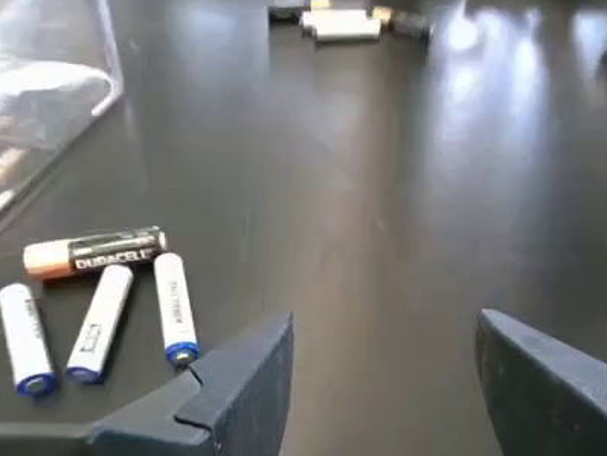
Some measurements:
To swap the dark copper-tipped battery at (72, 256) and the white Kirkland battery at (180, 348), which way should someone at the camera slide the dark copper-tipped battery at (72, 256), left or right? right
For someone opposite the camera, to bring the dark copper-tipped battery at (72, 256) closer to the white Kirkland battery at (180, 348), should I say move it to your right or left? left
